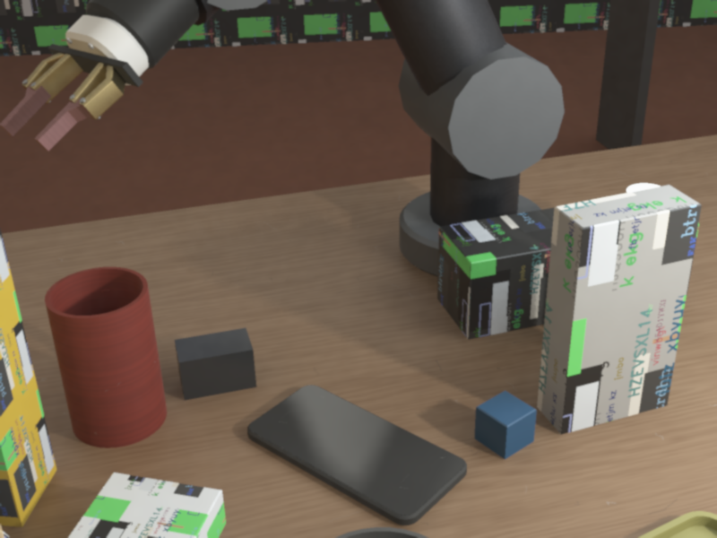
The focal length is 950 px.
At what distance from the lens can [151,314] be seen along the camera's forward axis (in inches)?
25.47

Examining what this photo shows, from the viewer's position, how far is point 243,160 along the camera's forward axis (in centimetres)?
287.7

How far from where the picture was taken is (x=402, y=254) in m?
0.89

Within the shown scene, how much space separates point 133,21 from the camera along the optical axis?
722mm

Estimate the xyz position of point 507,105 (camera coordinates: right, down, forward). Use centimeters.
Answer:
(12.3, -13.4, 77.7)

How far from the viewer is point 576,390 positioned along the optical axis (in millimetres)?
645

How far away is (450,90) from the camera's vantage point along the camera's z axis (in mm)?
771

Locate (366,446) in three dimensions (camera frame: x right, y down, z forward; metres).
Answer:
(0.005, 0.121, 0.642)

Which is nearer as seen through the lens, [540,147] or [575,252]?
[575,252]

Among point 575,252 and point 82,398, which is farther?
point 82,398

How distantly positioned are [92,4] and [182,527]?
16.13 inches

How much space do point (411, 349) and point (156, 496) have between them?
25.7 cm

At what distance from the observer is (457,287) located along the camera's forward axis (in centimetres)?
76.9

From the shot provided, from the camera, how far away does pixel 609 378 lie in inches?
25.61

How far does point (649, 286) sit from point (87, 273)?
0.38m

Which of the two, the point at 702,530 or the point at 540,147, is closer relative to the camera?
the point at 702,530

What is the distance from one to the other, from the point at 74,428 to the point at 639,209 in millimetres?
412

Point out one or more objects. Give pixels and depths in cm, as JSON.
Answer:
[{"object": "block", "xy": [215, 363], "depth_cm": 69.7}, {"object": "box", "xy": [615, 305], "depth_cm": 62.0}, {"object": "phone", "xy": [358, 454], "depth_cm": 63.5}, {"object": "mug", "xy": [107, 355], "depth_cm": 62.3}]
